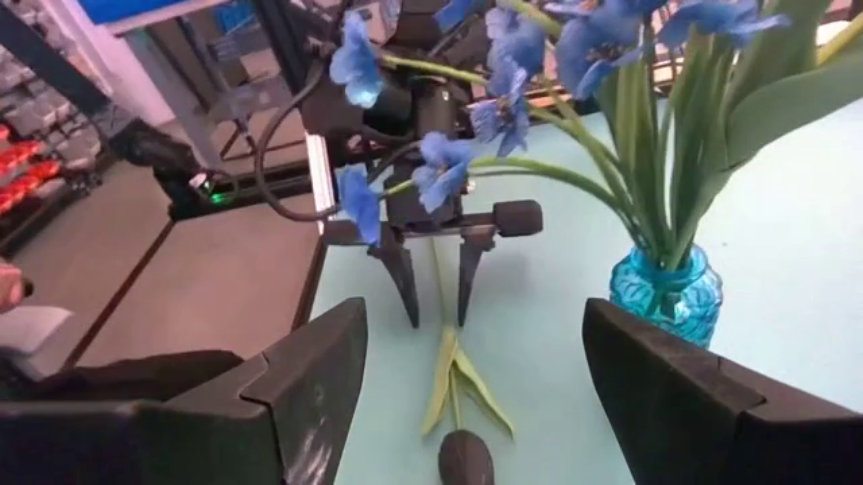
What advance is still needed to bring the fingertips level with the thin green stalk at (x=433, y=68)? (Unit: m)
Around 0.25 m.
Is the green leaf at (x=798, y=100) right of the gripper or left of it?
Right.
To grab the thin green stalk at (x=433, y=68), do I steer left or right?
Left.
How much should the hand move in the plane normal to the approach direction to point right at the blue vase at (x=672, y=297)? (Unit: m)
Right by 0.11 m; down by 0.04 m.
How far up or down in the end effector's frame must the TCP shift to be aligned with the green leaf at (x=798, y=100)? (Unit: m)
Up by 0.05 m.
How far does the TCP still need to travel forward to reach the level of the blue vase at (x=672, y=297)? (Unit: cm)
Around 10 cm.
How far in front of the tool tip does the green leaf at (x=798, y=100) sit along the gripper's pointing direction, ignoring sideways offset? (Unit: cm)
Around 5 cm.
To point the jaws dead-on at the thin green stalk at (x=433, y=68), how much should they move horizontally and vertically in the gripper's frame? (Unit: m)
Left by 0.01 m; up by 0.06 m.
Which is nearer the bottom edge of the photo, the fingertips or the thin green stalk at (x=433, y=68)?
The fingertips.
